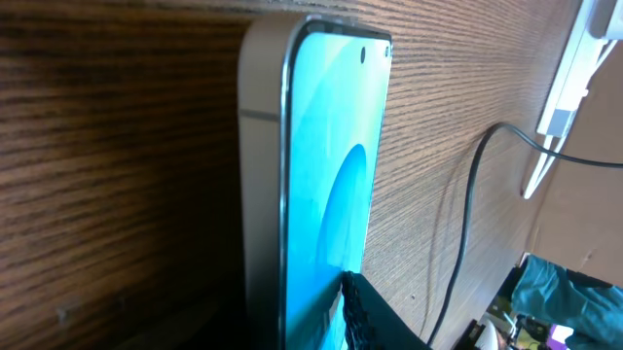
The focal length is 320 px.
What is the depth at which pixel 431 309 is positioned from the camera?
0.885ft

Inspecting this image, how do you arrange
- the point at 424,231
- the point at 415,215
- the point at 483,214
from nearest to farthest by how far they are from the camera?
the point at 415,215
the point at 424,231
the point at 483,214

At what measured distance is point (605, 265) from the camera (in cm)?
67.4

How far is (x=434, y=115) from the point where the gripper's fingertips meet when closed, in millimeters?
103

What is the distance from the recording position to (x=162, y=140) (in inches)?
2.47

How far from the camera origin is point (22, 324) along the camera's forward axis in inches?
2.20

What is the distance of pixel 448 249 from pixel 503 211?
178mm

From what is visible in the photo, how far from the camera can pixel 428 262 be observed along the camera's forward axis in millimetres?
218

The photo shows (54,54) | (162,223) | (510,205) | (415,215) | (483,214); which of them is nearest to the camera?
(54,54)

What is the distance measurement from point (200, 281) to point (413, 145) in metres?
0.107

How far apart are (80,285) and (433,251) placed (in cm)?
20.9

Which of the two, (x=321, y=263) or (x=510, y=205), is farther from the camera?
(x=510, y=205)

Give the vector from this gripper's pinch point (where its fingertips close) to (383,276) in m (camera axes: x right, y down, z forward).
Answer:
(0.039, 0.020, 0.073)

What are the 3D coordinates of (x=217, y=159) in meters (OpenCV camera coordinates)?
(-0.022, -0.004, 0.073)

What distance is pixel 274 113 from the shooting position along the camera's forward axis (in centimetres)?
4.8

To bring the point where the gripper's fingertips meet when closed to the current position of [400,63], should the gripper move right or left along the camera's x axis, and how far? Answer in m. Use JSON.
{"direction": "right", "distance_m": 0.034}

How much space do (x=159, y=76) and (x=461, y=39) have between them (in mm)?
141

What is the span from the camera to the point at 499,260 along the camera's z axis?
500 mm

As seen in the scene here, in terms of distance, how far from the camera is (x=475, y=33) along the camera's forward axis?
15.7cm

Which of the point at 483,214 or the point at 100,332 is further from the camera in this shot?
the point at 483,214

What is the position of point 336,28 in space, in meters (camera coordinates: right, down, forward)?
(0.004, -0.027, 0.058)

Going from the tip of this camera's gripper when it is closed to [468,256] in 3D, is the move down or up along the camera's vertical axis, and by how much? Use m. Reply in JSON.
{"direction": "down", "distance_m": 0.045}

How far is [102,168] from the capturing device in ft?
0.186

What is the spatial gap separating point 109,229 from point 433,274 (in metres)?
0.230

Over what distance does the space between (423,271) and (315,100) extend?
196 millimetres

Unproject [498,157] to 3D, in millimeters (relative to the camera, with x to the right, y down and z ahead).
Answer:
(161, -16, 270)
